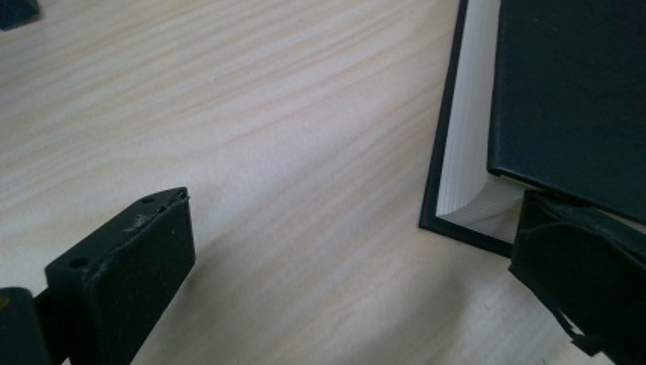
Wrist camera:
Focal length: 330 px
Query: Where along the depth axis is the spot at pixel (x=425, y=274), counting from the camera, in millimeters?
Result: 109 mm
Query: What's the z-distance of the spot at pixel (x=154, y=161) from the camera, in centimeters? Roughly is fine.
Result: 12 cm
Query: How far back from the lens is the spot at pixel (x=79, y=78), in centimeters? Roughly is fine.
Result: 13 cm
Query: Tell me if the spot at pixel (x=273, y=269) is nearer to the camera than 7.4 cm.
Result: No
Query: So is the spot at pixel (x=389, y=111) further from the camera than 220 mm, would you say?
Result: No
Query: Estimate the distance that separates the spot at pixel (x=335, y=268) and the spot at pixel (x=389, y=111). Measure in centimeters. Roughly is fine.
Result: 7 cm
